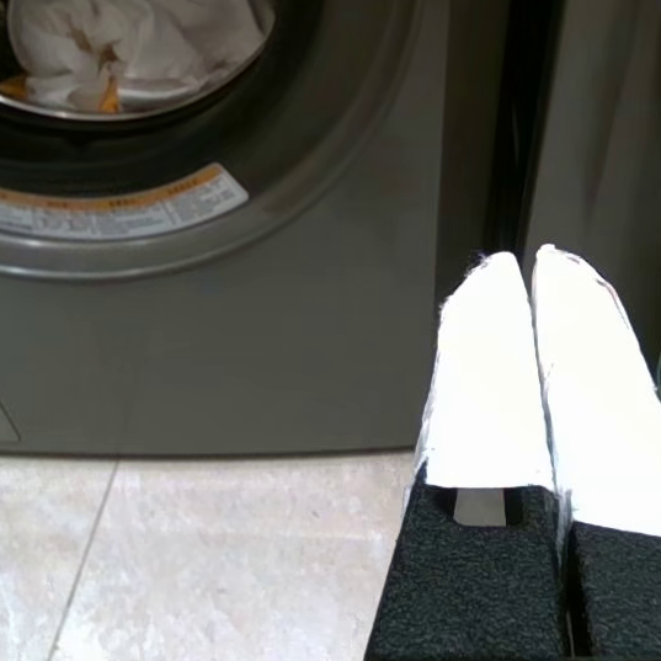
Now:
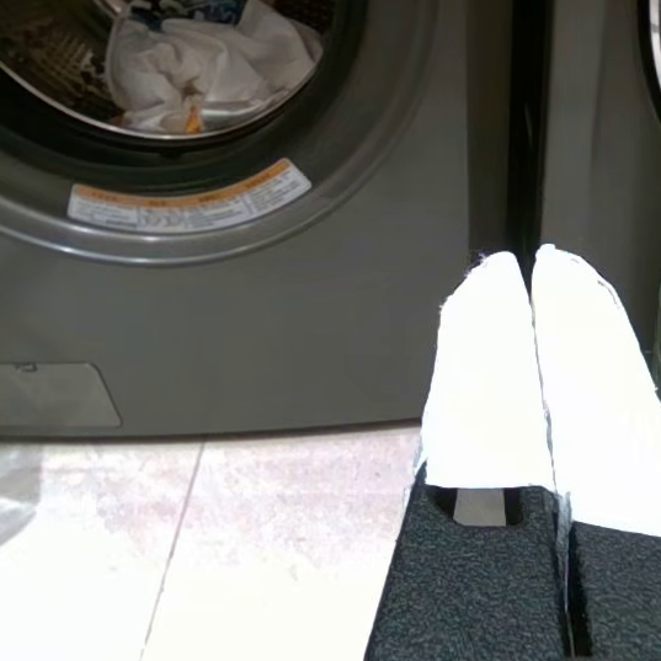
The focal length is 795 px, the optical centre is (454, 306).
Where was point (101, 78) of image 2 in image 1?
[3, 23]
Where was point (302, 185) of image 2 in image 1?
[236, 196]
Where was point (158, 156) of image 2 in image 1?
[61, 143]
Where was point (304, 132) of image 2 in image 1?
[242, 132]
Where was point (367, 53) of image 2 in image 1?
[323, 47]
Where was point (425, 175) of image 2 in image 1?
[387, 198]
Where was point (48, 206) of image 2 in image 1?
out of view
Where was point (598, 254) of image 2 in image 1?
hidden
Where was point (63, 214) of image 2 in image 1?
out of view
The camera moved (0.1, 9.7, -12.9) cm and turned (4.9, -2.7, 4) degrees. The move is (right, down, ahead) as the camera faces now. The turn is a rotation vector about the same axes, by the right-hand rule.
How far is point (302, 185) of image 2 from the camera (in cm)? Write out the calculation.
Same point in image 1: (236, 196)
Lens distortion: small
With the camera's turn undone = (236, 196) rotated by (-4.9, 2.7, -4) degrees = (273, 279)
Disparity in y = 279 - 185 = 94 px
Pixels from centre = 279 - 306 = -27 px
Depth = (focal length * move down - pixels from centre * move ahead) / disparity = (795 * 9.7 - (-27) * (-12.9)) / 94 = (7711.5 - 348.3) / 94 = 7363.2 / 94 = 78.3 cm
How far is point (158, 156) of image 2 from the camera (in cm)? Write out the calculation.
Same point in image 1: (61, 143)
Lens distortion: small
With the camera's turn undone = (61, 143) rotated by (-4.9, 2.7, -4) degrees = (103, 241)
Disparity in y = 241 - 156 = 85 px
Pixels from centre = 241 - 306 = -65 px
Depth = (focal length * move down - pixels from centre * move ahead) / disparity = (795 * 9.7 - (-65) * (-12.9)) / 85 = (7711.5 - 838.5) / 85 = 6873 / 85 = 80.9 cm
